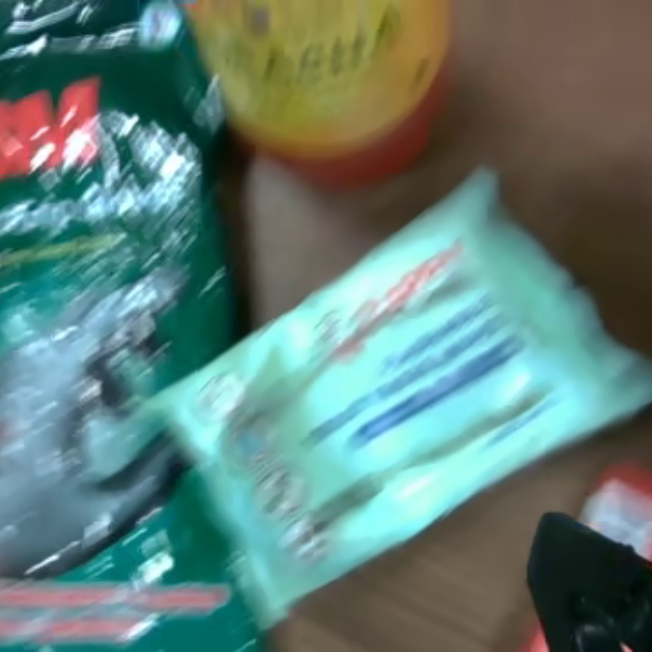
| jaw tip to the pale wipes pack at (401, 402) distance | 3.0 in |
